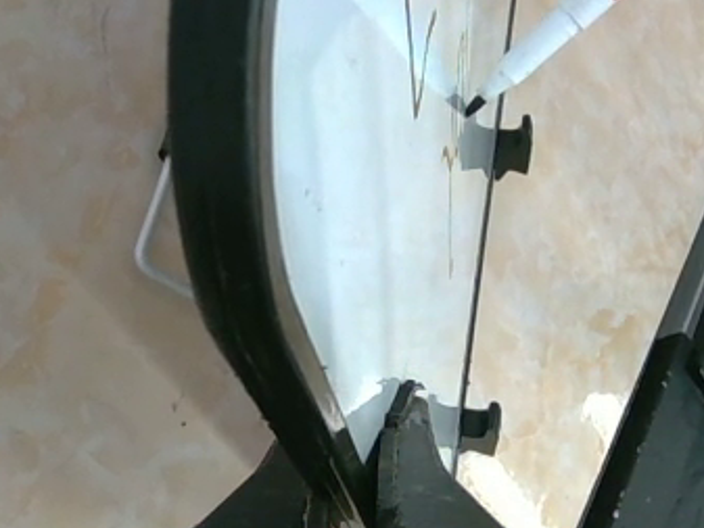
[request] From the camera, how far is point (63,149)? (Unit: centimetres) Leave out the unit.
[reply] 27.3
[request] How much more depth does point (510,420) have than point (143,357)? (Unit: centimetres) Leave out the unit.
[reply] 11.7
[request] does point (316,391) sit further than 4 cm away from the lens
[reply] yep
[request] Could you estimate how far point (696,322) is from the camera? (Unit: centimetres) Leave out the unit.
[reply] 52.9
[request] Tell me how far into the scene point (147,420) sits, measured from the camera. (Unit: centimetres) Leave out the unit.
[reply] 26.5
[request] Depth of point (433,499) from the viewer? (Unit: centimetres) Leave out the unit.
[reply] 9.4
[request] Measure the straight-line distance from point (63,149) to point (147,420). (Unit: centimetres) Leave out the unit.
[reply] 9.4
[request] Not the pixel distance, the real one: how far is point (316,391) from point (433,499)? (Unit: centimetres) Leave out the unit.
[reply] 2.0
